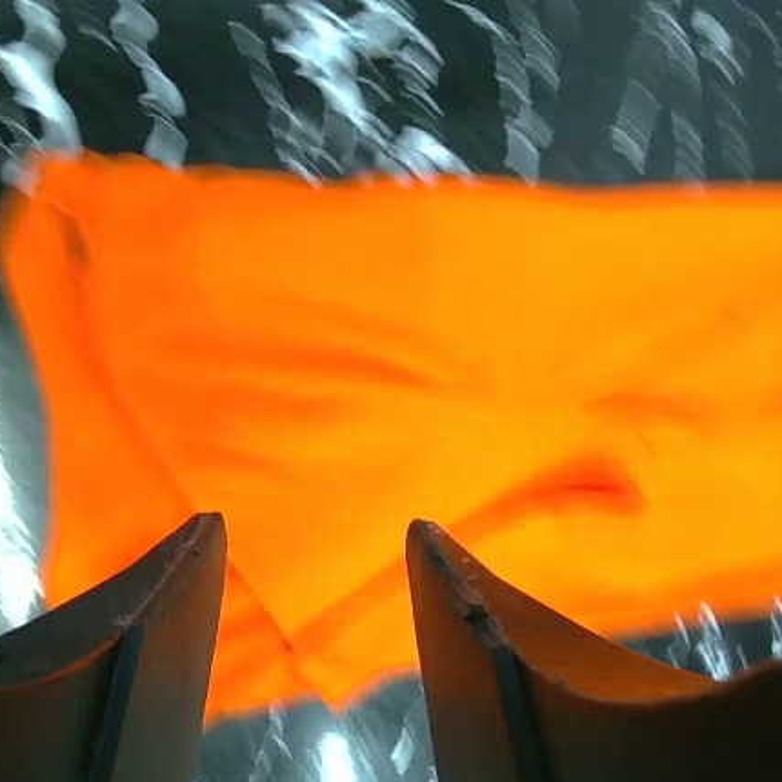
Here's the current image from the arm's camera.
With 18 centimetres more along my pointing direction, would I still be short of the orange cloth at 635,390?
=> no
Give me the side offset to the orange cloth at 635,390, measured from the fingertips. [cm]
=> 14.1 centimetres right, roughly.
